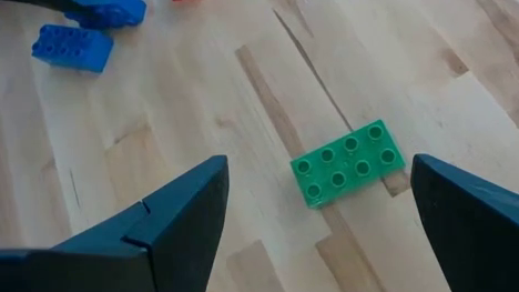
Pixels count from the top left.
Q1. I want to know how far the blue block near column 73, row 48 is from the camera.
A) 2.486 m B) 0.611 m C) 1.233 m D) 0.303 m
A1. D) 0.303 m

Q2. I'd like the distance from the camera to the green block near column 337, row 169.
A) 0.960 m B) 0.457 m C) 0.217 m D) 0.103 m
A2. C) 0.217 m

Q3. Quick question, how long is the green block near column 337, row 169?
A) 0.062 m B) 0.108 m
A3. A) 0.062 m

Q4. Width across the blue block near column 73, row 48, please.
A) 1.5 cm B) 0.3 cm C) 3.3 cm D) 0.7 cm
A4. C) 3.3 cm

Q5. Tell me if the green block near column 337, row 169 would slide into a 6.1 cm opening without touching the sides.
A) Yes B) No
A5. A) Yes

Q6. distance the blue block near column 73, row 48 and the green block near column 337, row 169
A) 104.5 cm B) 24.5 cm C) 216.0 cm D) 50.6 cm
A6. B) 24.5 cm

